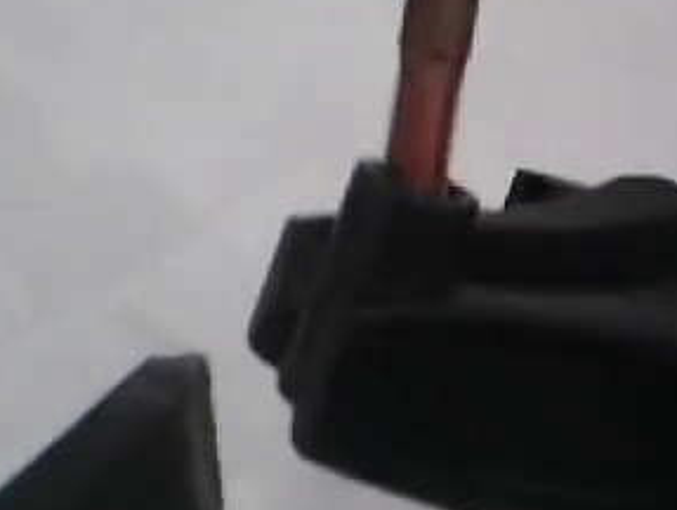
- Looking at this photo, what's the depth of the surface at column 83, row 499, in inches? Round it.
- 4 inches
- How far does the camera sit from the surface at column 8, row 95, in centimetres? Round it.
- 47 centimetres
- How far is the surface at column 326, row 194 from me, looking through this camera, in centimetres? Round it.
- 58 centimetres
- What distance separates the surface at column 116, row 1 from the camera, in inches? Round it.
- 21 inches
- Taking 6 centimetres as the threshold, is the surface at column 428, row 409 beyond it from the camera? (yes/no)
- Yes
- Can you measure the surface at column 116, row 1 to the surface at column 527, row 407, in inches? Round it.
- 17 inches
